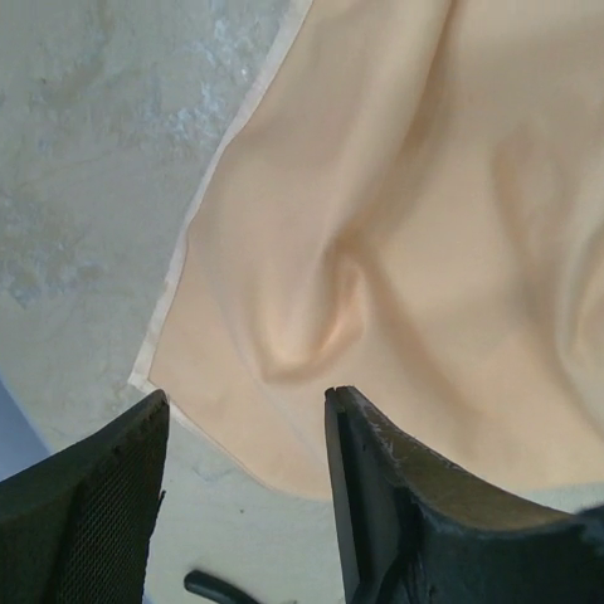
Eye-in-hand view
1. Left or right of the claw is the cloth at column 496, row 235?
right
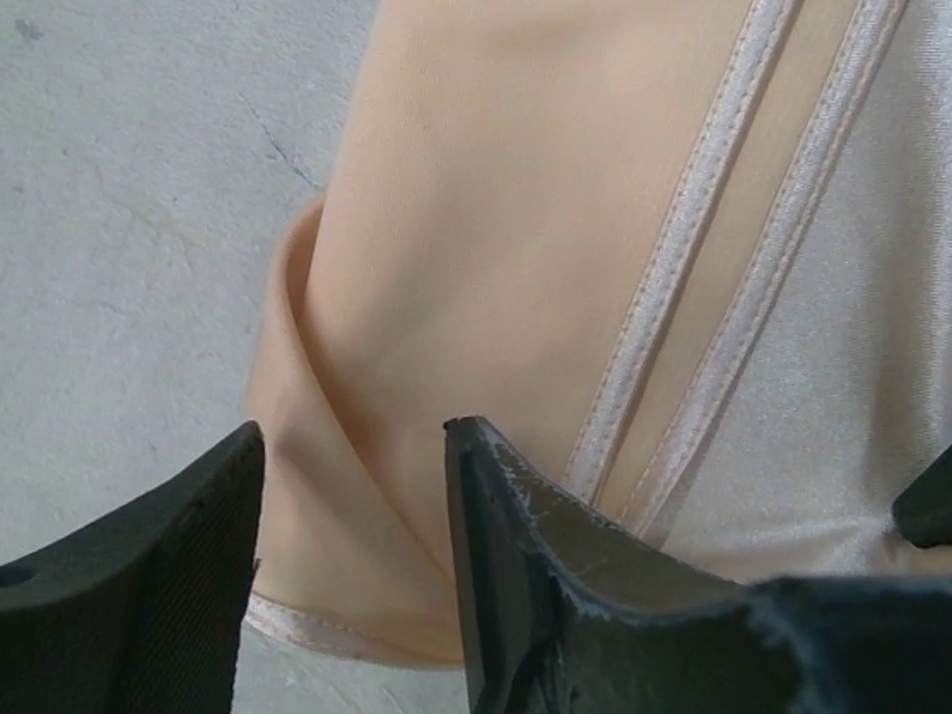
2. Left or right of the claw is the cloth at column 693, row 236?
right
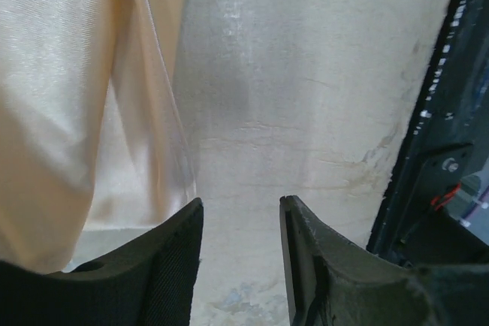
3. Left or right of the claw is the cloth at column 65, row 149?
left
